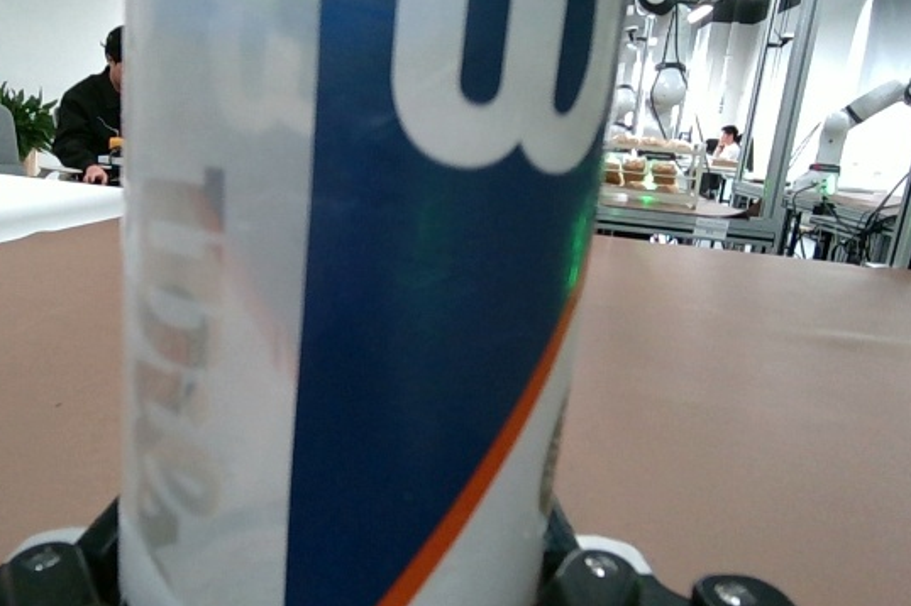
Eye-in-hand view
sideways and up-down end effector shift to the can at (375, 34): Right: 1 cm, up: 9 cm.
distance from camera to the can at (375, 34): 7 cm.
